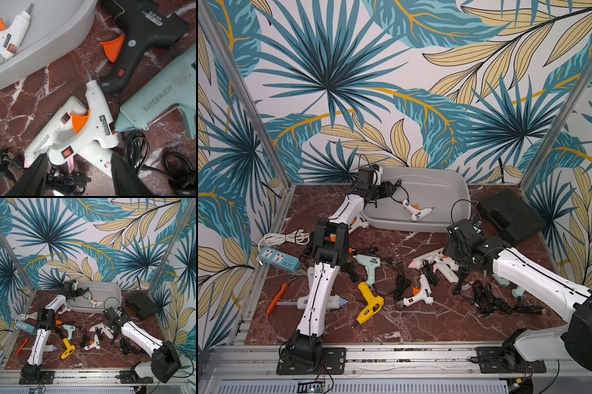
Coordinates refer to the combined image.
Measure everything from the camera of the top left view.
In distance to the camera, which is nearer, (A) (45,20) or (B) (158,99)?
(B) (158,99)

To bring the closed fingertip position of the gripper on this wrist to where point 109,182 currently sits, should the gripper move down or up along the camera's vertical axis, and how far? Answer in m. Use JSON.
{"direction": "down", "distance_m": 0.093}

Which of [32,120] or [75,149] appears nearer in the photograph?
[75,149]

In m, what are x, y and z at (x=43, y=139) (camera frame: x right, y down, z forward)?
(-0.095, 0.068, 0.178)

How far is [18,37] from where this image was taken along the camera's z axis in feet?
0.70

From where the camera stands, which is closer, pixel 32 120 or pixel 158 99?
pixel 158 99

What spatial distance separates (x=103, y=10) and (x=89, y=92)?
0.511ft

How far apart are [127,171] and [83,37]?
0.623 ft

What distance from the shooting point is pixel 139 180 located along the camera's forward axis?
0.07 metres

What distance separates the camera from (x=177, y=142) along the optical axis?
0.655ft

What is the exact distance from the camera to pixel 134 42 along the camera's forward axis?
17.7cm

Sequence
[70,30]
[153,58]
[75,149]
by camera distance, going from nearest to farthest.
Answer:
1. [70,30]
2. [75,149]
3. [153,58]

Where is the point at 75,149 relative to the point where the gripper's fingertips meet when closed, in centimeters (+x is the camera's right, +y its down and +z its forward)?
(-1.7, 2.0, 6.2)

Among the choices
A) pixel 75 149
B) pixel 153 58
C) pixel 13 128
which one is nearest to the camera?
pixel 75 149

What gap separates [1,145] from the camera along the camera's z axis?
232 millimetres

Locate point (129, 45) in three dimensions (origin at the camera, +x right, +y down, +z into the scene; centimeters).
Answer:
(4.7, -7.5, 17.9)

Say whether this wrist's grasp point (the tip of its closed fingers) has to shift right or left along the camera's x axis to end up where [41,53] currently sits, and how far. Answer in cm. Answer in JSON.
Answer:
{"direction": "left", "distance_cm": 6.6}

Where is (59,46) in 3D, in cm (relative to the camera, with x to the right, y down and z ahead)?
(-6.0, -7.3, 16.0)

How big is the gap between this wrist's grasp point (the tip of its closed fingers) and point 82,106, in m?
0.10

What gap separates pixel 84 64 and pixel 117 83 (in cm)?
8.1

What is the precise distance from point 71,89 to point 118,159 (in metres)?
0.16

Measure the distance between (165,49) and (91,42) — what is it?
12.8 cm

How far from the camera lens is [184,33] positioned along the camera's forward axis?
6.92 inches

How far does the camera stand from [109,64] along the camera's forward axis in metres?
0.21

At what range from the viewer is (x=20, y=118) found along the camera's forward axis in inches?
8.99

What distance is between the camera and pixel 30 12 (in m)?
0.23

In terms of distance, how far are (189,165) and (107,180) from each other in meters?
0.12
